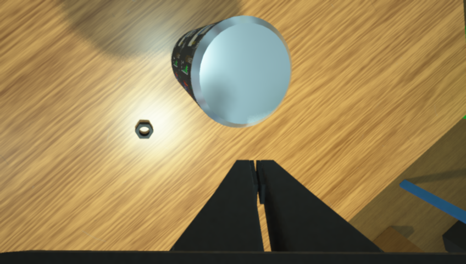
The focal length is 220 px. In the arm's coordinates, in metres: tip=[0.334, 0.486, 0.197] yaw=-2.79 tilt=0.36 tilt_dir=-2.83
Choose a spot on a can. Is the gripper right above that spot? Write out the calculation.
Can: pixel (234, 69)
Going straight down, the gripper lands at: (196, 101)
Error right in the image ≈ 0.002 m
Error up in the image ≈ 0.046 m
Image right, in the arm's axes = (cos(yaw), sin(yaw)) = (cos(-2.79), sin(-2.79)) = (-0.939, -0.344)
Image up, in the arm's axes = (-sin(yaw), cos(yaw)) = (0.344, -0.939)
Move = error right · image right + error up · image up = 0.002 · (-0.939, -0.344) + 0.046 · (0.344, -0.939) = (0.014, -0.044) m
Goal = tip + move = (0.334, 0.486) + (0.014, -0.044) = (0.348, 0.442) m
Distance to move = √(0.014² + (-0.044)²) = 0.046 m
Lined up (within 0.02 m)? 0.046 ≥ 0.02, so no
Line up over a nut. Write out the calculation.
Nut: pixel (142, 135)
Going straight down, the gripper lands at: (196, 101)
Error right in the image ≈ -0.060 m
Error up in the image ≈ -0.030 m
Image right, in the arm's axes = (cos(yaw), sin(yaw)) = (cos(-2.79), sin(-2.79)) = (-0.939, -0.344)
Image up, in the arm's axes = (-sin(yaw), cos(yaw)) = (0.344, -0.939)
Move = error right · image right + error up · image up = -0.060 · (-0.939, -0.344) + (-0.030) · (0.344, -0.939) = (0.046, 0.049) m
Goal = tip + move = (0.334, 0.486) + (0.046, 0.049) = (0.380, 0.535) m
Distance to move = √(0.046² + 0.049²) = 0.067 m
Already lined up (within 0.02 m)? 0.067 ≥ 0.02, so no
